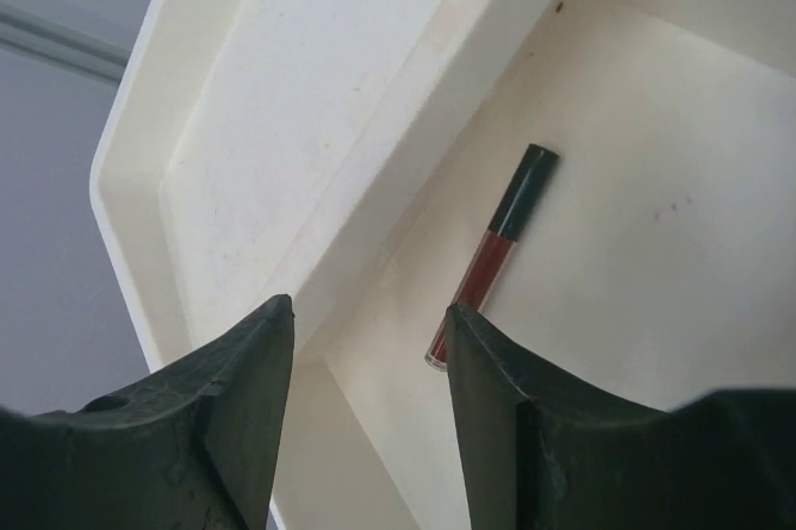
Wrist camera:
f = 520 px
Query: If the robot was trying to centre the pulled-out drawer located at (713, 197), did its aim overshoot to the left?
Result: yes
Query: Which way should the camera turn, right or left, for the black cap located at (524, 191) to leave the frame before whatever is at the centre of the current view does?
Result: left
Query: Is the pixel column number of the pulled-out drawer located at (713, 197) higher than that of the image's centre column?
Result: yes
